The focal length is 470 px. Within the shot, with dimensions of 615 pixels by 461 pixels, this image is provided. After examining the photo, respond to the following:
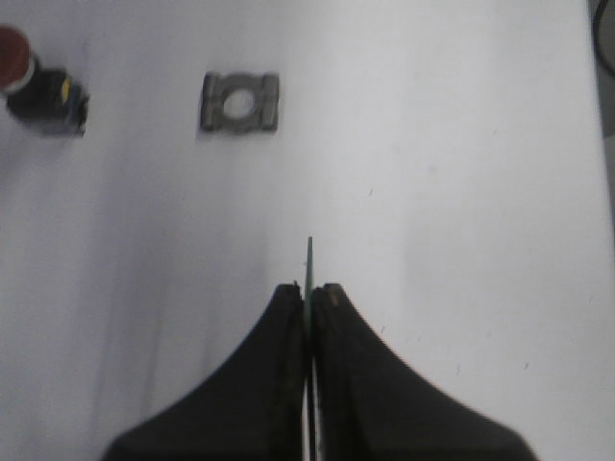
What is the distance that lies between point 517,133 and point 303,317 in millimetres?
261

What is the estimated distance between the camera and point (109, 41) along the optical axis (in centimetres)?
33.9

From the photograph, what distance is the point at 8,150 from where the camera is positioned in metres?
0.321

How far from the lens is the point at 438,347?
0.281m

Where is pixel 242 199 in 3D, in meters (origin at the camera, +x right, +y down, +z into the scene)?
(-0.043, -0.008, 0.308)

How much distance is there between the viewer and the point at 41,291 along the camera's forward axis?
0.979ft

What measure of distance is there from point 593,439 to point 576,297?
0.078 metres

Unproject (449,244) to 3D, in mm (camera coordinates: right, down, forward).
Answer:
(88, 21, 295)

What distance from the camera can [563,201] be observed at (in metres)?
0.298

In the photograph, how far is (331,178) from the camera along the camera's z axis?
0.309 m

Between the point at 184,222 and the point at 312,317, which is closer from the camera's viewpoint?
the point at 312,317

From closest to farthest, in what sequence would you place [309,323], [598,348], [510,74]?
[309,323] < [598,348] < [510,74]

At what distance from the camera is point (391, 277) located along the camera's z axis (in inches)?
11.50

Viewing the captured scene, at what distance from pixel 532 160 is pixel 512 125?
2.7 centimetres

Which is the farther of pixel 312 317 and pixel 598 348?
pixel 598 348

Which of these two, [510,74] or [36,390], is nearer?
[36,390]

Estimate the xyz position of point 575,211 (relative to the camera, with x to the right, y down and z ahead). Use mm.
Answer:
(165, 0, 296)

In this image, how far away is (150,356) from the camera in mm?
287

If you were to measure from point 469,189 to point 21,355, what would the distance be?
29.4cm

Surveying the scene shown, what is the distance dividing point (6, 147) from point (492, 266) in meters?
0.326

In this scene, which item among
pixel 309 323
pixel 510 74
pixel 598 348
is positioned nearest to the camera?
pixel 309 323

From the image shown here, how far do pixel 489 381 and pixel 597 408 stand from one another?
0.198 ft

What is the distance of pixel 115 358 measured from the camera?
0.287 m
